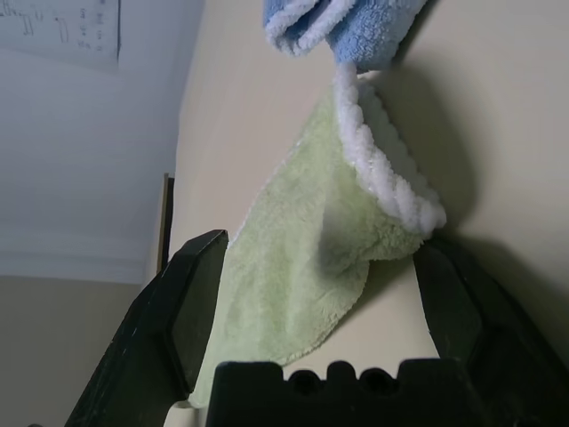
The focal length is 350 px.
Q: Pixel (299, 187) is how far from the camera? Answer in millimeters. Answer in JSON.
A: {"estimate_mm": 192}
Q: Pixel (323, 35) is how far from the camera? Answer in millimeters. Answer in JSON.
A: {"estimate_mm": 148}
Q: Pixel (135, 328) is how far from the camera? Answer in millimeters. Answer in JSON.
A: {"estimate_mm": 76}
